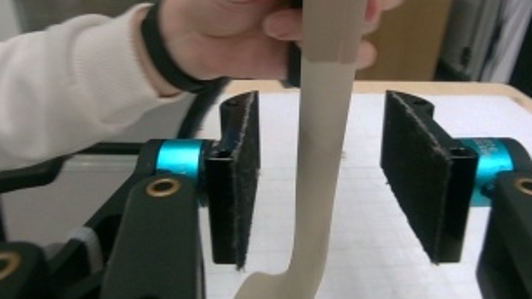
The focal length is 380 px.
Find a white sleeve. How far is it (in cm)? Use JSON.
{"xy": [23, 98], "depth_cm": 25.2}
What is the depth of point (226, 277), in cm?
29.6
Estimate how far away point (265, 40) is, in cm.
21.1
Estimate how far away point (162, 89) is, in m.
0.250
